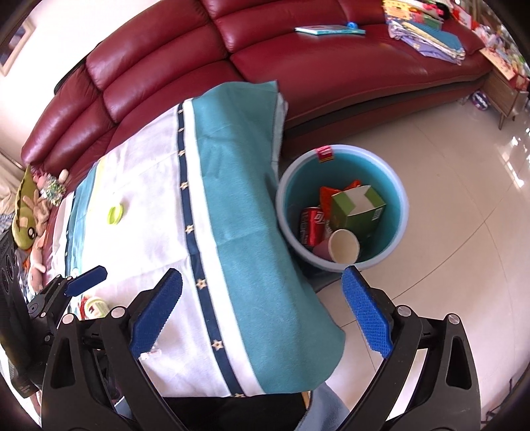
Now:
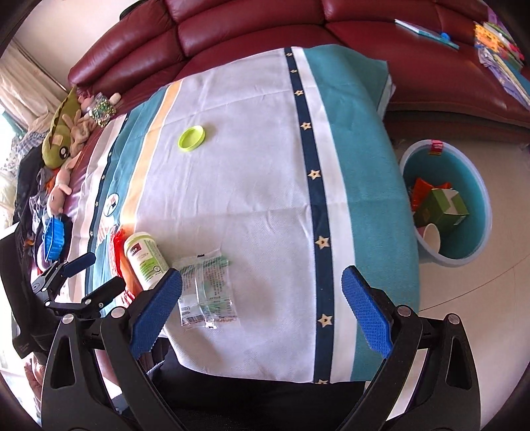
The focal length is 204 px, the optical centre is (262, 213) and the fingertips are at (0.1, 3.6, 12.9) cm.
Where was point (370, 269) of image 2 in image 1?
[243, 299]
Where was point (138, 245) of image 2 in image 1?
[92, 307]
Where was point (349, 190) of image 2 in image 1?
[216, 235]
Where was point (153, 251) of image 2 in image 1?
[102, 309]
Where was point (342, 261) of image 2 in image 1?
[218, 296]
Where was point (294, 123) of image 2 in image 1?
[176, 186]
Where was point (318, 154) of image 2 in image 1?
[192, 209]
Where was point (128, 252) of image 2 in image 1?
[87, 313]
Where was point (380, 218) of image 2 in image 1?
[244, 253]
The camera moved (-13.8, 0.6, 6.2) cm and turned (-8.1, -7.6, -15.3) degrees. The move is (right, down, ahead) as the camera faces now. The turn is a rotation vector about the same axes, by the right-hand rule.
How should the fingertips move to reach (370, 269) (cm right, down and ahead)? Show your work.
In image 1: (243, 299)
Lens distortion: too large to triangulate
Depth by eye ≈ 20.1 cm
Right of the camera ≈ 12.3 cm
Down from the camera ≈ 6.3 cm
Offset = (right, down, depth) - fingertips = (12.3, 6.3, 20.1) - (0.1, 3.6, 12.9) = (12.2, 2.7, 7.2) cm
Would the fingertips close on that exact spot? no
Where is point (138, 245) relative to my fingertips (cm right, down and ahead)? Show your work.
In image 1: (92, 307)
Lens distortion: too large to triangulate
Depth by eye ≈ 24.9 cm
Right of the camera ≈ -17.5 cm
Down from the camera ≈ 4.5 cm
Offset = (right, down, depth) - fingertips = (-17.5, 4.5, 24.9) - (0.1, 3.6, 12.9) = (-17.6, 0.9, 12.0) cm
Would the fingertips close on that exact spot? no
